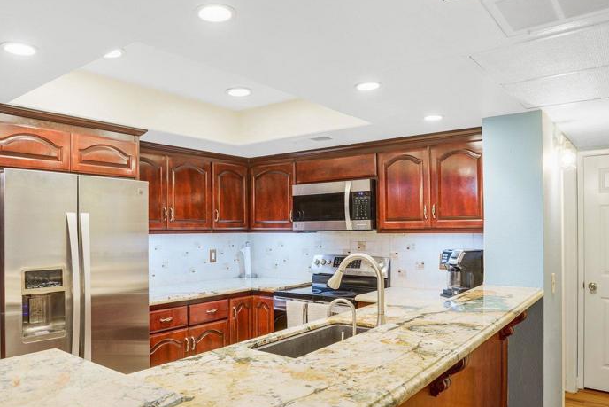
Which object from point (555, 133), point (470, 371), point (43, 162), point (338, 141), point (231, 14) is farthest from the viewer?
point (338, 141)

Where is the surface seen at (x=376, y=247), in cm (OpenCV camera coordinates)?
(63, 40, 425)

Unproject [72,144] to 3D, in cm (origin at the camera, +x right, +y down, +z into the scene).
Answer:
(-141, -36, 278)

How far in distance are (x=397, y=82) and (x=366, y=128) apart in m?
1.14

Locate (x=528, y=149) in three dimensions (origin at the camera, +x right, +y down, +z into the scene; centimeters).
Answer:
(130, -31, 290)

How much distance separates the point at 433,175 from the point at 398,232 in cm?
65

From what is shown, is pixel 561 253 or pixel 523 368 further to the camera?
pixel 561 253

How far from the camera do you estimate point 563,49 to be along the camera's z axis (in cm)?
191

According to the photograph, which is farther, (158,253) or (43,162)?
(158,253)

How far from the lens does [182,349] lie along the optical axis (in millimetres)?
3519

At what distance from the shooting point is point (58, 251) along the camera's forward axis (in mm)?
2537

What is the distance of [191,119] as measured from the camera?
3.69 m

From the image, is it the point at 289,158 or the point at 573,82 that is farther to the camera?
the point at 289,158

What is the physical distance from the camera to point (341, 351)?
1.49 meters

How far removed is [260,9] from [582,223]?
149 inches

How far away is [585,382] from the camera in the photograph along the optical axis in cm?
419

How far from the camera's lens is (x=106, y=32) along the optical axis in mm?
1618

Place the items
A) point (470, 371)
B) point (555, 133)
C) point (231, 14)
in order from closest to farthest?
point (231, 14)
point (470, 371)
point (555, 133)

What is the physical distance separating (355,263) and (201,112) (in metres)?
1.88

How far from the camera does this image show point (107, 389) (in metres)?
1.05

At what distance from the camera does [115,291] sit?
111 inches

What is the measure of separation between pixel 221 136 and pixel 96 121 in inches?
48.2

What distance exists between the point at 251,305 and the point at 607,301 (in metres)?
3.01
